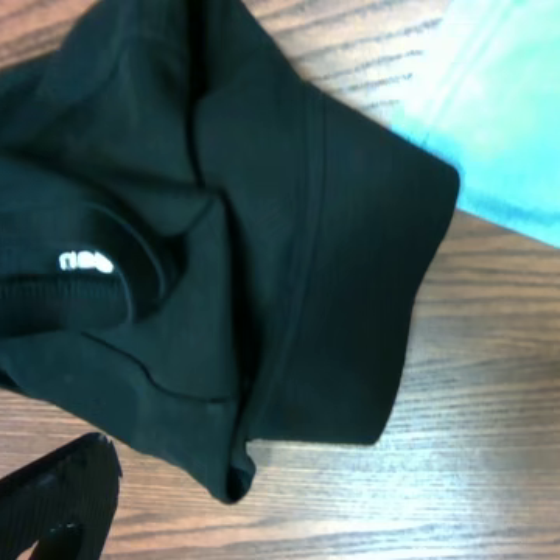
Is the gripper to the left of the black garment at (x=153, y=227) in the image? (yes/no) no
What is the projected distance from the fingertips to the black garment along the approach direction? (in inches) approx. 4.7 inches
